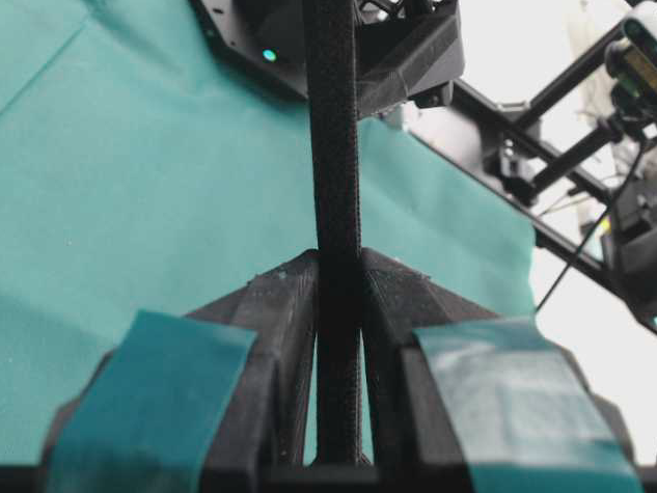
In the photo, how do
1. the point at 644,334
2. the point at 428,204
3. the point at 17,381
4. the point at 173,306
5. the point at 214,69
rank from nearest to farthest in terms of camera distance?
the point at 17,381 → the point at 173,306 → the point at 214,69 → the point at 428,204 → the point at 644,334

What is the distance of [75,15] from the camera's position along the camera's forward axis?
1.651 feet

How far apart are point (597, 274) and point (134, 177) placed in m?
0.521

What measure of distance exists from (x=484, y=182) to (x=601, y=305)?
0.183 m

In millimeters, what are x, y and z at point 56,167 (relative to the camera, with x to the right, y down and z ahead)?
(-174, -50, 418)

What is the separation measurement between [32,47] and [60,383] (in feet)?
0.827

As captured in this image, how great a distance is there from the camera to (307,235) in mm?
515

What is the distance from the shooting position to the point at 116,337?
1.243ft

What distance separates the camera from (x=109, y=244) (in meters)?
0.410

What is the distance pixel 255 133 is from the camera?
0.547 meters

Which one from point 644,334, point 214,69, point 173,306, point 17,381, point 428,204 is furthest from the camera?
point 644,334

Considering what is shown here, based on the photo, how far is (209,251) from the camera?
1.480ft

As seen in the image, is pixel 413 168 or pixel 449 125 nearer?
pixel 413 168

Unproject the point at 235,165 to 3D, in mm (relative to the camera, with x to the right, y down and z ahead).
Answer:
(-72, -63, 512)

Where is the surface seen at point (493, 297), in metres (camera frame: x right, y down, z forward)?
(0.150, 0.046, 0.605)

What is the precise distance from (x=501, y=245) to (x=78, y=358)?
16.97 inches

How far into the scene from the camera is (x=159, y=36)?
54.0cm

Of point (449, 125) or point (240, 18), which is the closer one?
point (240, 18)

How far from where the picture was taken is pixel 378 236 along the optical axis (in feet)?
1.846

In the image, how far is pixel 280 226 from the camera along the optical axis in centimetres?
50.3

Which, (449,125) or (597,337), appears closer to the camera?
(597,337)

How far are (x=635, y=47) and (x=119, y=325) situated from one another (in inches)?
14.45

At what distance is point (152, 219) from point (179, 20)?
21.8cm
